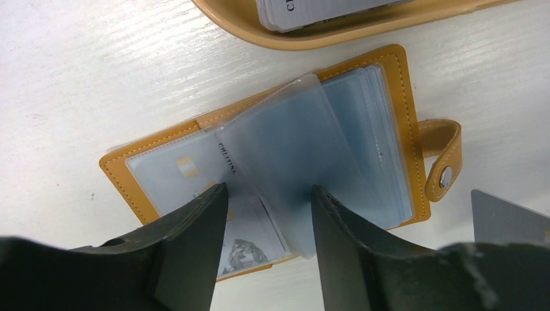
<question>find the forward offset of the silvery VIP credit card at (285, 14) from the fingertips along the gripper's axis</question>
<answer>About 0.011 meters</answer>
